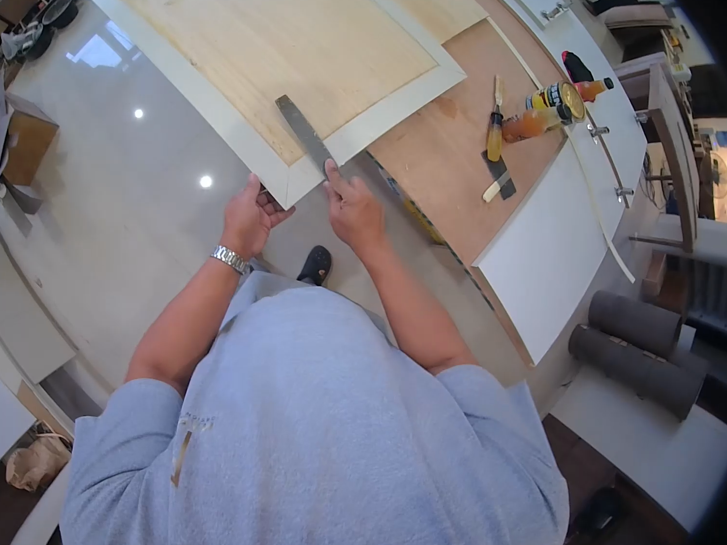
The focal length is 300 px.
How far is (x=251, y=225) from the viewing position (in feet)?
1.314

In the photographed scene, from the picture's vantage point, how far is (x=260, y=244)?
1.431 feet

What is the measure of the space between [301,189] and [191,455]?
15.79 inches

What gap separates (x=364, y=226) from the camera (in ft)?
1.405

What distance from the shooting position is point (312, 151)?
1.456 feet

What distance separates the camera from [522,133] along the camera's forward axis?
510 millimetres

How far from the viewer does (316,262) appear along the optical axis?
1240 mm

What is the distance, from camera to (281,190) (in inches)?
17.92

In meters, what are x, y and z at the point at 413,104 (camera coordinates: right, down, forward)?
(0.102, -0.303, 0.480)

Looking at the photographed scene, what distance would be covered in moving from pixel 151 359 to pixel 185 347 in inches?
1.86

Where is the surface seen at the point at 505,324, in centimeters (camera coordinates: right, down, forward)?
(33.9, 11.7, 64.0)

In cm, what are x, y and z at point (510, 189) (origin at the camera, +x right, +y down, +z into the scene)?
(33.6, -18.4, 59.5)

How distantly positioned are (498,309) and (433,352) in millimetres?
331

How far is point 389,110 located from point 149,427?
562 millimetres

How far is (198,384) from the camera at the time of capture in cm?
22.5

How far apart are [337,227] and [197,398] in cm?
31.3

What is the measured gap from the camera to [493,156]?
1.845 ft

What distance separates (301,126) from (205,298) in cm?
30.2
